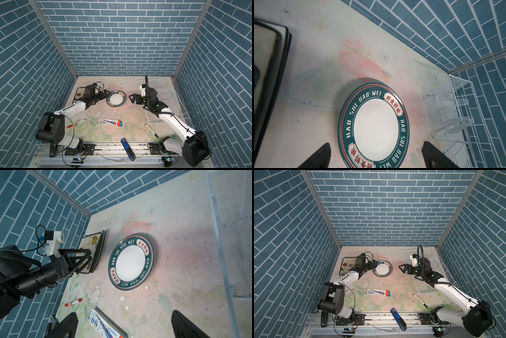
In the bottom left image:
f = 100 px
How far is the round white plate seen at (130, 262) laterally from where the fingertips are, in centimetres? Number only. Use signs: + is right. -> +3.4
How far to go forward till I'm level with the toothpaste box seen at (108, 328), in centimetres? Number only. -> 13.8
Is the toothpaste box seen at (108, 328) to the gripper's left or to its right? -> left
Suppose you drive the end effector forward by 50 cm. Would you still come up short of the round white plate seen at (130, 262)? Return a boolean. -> false
